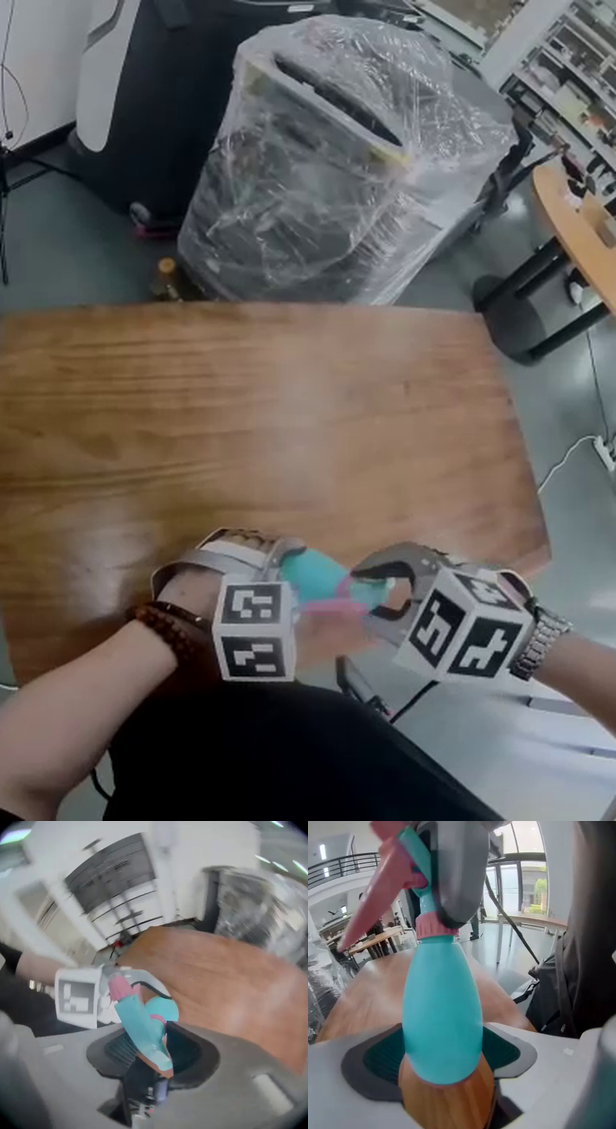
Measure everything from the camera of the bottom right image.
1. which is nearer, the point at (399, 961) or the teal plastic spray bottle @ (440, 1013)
the teal plastic spray bottle @ (440, 1013)
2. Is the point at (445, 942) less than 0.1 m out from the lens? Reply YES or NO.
YES
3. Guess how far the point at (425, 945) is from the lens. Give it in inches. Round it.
3 in
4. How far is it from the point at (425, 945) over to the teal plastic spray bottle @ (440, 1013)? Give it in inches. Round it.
2 in
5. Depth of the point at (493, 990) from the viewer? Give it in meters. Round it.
0.26 m
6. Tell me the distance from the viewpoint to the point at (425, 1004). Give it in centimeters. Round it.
7 cm
